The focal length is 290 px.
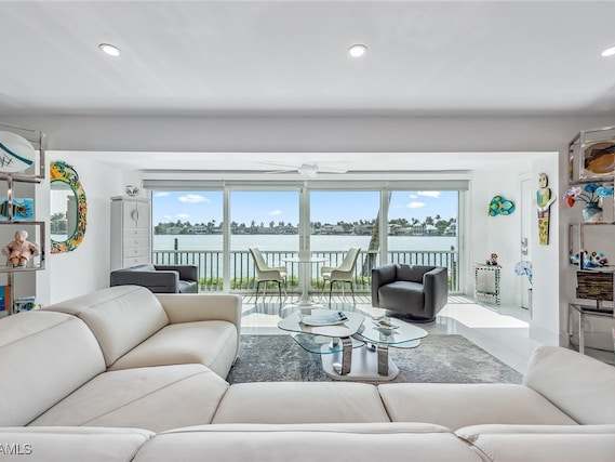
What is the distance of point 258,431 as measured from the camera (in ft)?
2.41

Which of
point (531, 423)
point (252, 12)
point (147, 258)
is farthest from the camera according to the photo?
point (147, 258)

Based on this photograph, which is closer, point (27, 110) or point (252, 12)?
point (252, 12)

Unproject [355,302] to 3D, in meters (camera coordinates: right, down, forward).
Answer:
(0.79, 1.19, 4.92)

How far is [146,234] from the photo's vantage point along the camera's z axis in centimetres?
512

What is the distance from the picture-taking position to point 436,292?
3.80 metres

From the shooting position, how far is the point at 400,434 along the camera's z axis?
0.72 metres

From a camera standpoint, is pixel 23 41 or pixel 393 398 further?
pixel 23 41

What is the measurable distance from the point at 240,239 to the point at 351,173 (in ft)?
7.89

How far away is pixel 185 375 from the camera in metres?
1.52

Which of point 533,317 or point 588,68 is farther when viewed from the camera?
point 533,317

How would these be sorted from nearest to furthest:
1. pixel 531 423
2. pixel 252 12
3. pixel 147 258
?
1. pixel 531 423
2. pixel 252 12
3. pixel 147 258

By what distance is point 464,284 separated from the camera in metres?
5.53

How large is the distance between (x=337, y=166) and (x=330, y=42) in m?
2.94

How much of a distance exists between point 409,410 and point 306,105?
261 centimetres

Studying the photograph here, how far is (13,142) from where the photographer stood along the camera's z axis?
2483 mm

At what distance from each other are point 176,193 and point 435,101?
455 cm

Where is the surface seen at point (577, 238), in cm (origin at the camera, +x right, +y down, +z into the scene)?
(283, 8, 313)

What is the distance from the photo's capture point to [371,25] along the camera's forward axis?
1.72 m

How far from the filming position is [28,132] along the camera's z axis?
300 centimetres

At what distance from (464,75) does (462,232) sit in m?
3.88

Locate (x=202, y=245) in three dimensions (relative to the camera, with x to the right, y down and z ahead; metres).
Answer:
(-2.00, 0.27, 5.56)

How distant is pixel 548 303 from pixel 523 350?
650 millimetres
